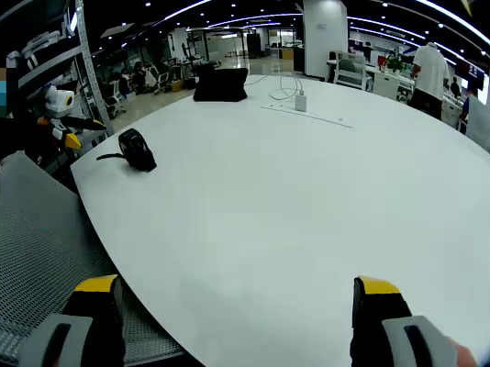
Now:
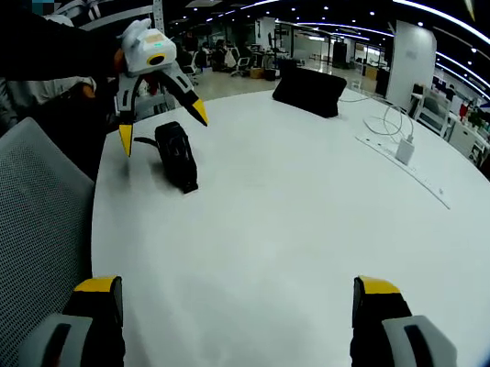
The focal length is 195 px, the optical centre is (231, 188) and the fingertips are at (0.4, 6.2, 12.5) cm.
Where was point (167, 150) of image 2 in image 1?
[130, 145]
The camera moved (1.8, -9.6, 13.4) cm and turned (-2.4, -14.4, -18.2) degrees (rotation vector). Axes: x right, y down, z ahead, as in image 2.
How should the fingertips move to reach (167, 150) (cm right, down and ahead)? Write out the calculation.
Match in image 1: (130, 145)
Lens distortion: too large to triangulate
Depth by eye ≈ 26.3 cm
Right of the camera ≈ -9.2 cm
Down from the camera ≈ -5.5 cm
From the fingertips = (right, down, depth) − fingertips = (-9.2, -5.5, 26.3) − (0.4, 6.2, 12.5) = (-9.6, -11.7, 13.8) cm
Between the fingers? no
